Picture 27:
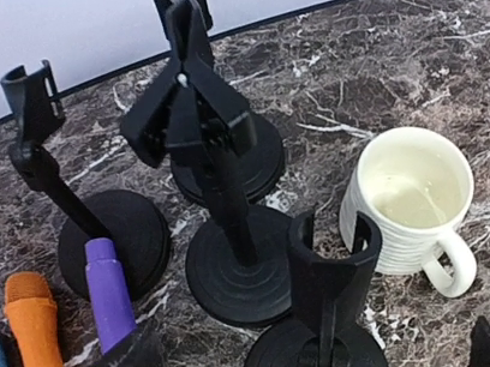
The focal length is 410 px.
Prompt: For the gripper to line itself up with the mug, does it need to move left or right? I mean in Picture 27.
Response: Right.

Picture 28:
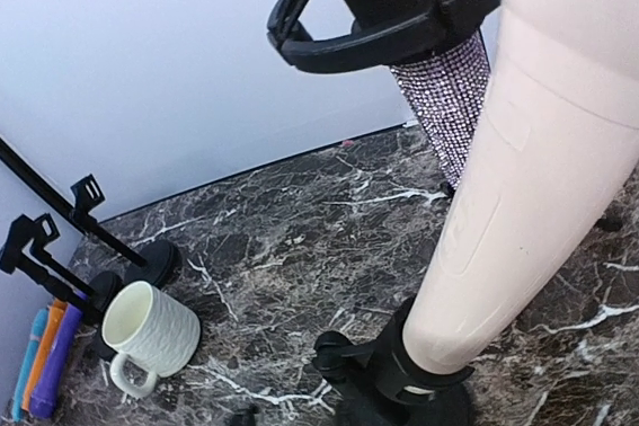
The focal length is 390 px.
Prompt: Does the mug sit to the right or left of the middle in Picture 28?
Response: Left.

